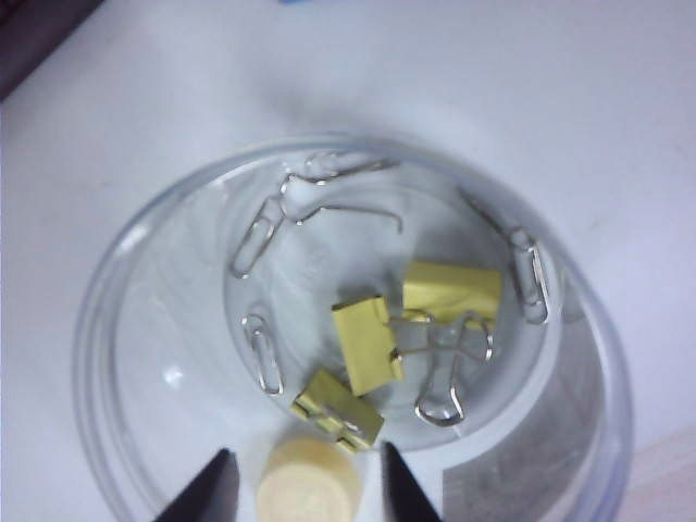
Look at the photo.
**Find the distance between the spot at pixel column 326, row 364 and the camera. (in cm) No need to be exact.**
Somewhere near 15 cm.

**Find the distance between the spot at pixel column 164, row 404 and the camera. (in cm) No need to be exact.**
Somewhere near 17 cm.

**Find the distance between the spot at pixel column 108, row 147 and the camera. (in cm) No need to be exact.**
Somewhere near 15 cm.

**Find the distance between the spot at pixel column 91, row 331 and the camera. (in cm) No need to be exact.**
Somewhere near 15 cm.

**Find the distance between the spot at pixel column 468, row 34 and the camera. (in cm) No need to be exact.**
Somewhere near 13 cm.

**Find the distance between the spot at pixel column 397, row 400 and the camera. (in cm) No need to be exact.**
Somewhere near 15 cm.

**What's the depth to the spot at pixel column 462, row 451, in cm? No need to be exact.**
Close to 15 cm.

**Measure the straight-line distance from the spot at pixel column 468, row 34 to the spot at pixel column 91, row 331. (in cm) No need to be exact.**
approx 14 cm

